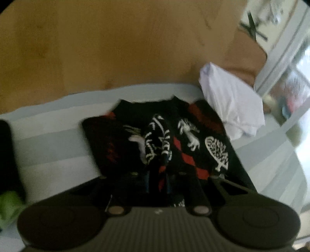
Now determine: pixel x=126, y=84 or pixel x=70, y=164, which is farther from the camera?
pixel x=126, y=84
What's the distance from my viewpoint to the striped bed near x=48, y=139?
about 20.8 cm
Which is more close to camera, pixel x=105, y=145 or pixel x=201, y=239?
pixel x=201, y=239
